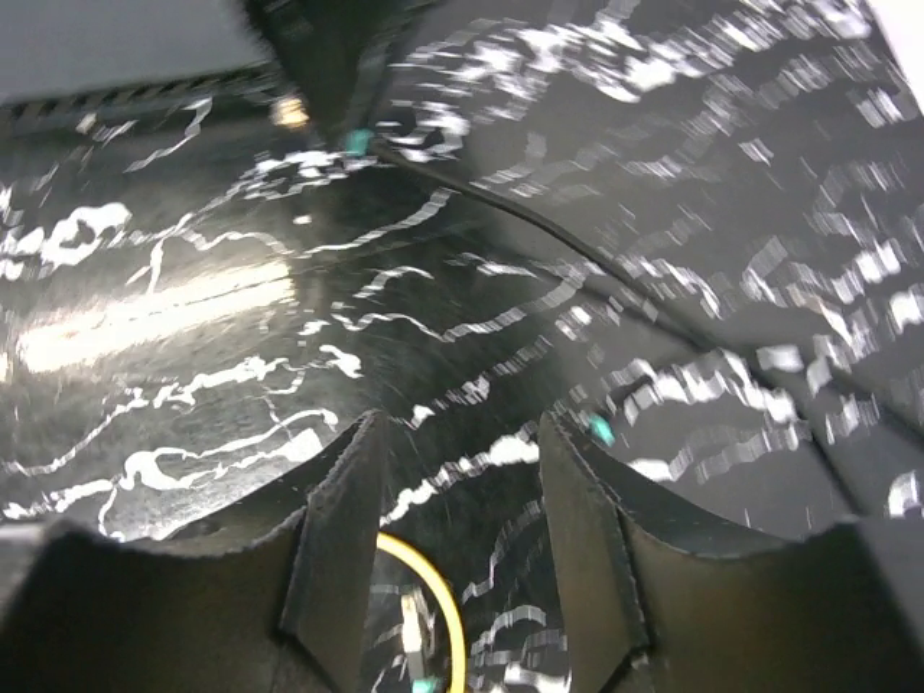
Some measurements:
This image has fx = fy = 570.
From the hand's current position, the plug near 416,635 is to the left.
